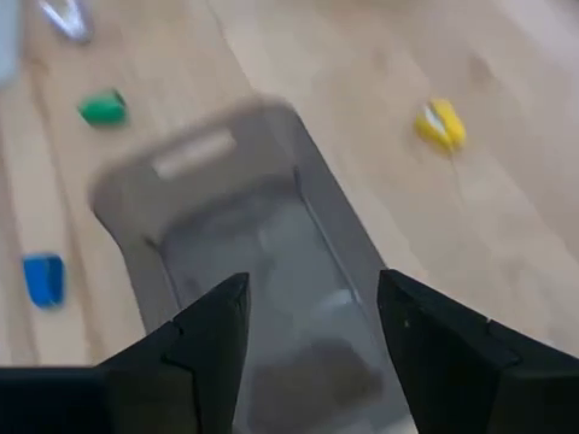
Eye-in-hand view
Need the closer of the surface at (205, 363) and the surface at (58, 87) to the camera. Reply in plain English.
Out of the surface at (205, 363) and the surface at (58, 87), closest to the camera is the surface at (205, 363).
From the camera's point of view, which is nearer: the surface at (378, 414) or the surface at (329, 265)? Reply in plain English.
Looking at the surface at (378, 414) and the surface at (329, 265), the camera sits closer to the surface at (378, 414).
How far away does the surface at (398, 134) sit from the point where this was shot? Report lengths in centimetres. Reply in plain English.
The range from the camera to the surface at (398, 134) is 32.2 centimeters.
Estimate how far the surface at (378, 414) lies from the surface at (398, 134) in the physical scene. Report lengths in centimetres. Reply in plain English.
The straight-line distance between the surface at (398, 134) and the surface at (378, 414) is 20.9 centimeters.
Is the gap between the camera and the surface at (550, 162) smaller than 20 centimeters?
No.
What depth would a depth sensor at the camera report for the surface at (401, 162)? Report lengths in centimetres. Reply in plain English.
The range from the camera to the surface at (401, 162) is 31.2 centimeters.
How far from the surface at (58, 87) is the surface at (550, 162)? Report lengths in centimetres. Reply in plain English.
distance from the surface at (550, 162) to the surface at (58, 87) is roughly 44.7 centimeters
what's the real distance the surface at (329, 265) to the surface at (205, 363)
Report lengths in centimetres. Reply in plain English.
Straight-line distance, the surface at (329, 265) to the surface at (205, 363): 22.7 centimeters.
